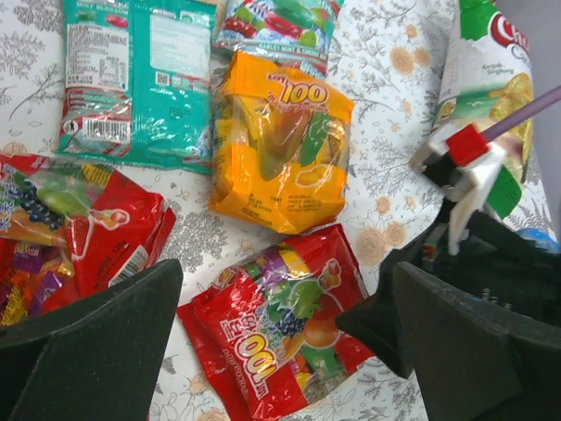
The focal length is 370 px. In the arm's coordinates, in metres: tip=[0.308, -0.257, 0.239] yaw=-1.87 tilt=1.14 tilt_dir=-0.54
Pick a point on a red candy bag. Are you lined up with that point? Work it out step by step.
Red candy bag: pixel (271, 308)
Spot straight below the gripper: (183, 286)
Offset right in the picture ≈ 0.064 m
Offset up in the picture ≈ -0.019 m
Picture right, in the arm's axes = (cos(yaw), sin(yaw)) = (cos(-1.87), sin(-1.87)) = (-0.295, -0.956)
Picture up, in the arm's axes = (-sin(yaw), cos(yaw)) = (0.956, -0.295)
Move = offset right × picture right + offset up × picture up = 0.064 × (-0.295, -0.956) + (-0.019) × (0.956, -0.295) = (-0.037, -0.056) m
Goal = tip + move = (0.308, -0.257) + (-0.037, -0.056) = (0.271, -0.313) m
Length of the move = √((-0.037)² + (-0.056)²) = 0.067 m
Lined up (within 0.02 m)? 0.067 ≥ 0.02, so no
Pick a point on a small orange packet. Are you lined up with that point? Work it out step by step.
Small orange packet: pixel (281, 121)
Spot straight below the gripper: (183, 286)
Offset right in the picture ≈ 0.069 m
Offset up in the picture ≈ 0.154 m
Picture right, in the arm's axes = (cos(yaw), sin(yaw)) = (cos(-1.87), sin(-1.87)) = (-0.295, -0.956)
Picture up, in the arm's axes = (-sin(yaw), cos(yaw)) = (0.956, -0.295)
Move = offset right × picture right + offset up × picture up = 0.069 × (-0.295, -0.956) + 0.154 × (0.956, -0.295) = (0.127, -0.111) m
Goal = tip + move = (0.308, -0.257) + (0.127, -0.111) = (0.435, -0.368) m
Length of the move = √(0.127² + (-0.111)²) = 0.169 m
Lined up (within 0.02 m)? 0.169 ≥ 0.02, so no
